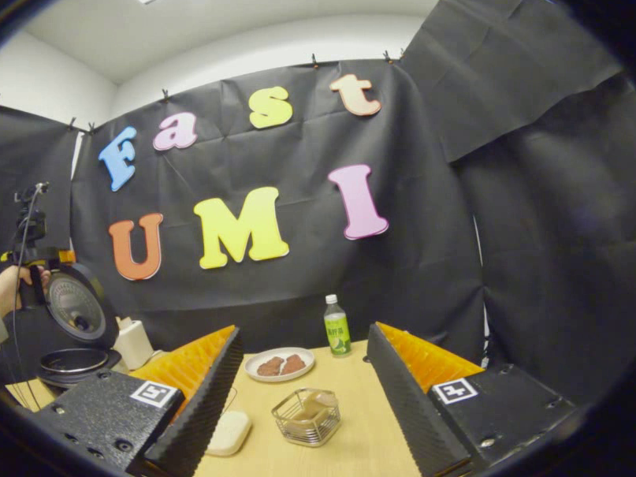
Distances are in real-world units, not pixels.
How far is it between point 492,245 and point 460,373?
2.915 ft

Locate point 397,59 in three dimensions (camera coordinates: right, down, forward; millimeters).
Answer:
(459, -1068, 966)

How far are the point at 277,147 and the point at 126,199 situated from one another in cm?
77.6

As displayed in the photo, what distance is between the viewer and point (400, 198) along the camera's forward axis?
912 mm

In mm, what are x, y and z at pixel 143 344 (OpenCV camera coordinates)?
(-626, 456, 679)

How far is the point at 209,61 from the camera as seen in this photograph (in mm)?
1503

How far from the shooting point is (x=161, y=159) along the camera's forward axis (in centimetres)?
96.6

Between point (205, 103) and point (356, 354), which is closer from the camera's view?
point (356, 354)

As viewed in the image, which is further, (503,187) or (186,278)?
(186,278)

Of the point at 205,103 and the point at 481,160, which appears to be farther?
the point at 205,103

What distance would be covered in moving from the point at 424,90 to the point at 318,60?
1.974 feet

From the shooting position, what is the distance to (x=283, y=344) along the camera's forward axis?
86.3 cm

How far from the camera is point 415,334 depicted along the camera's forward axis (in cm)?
86.7

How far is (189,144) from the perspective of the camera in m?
0.98

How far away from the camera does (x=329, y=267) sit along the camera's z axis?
89.1cm

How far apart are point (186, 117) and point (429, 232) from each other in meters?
1.26

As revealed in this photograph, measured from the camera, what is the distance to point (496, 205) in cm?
71.3
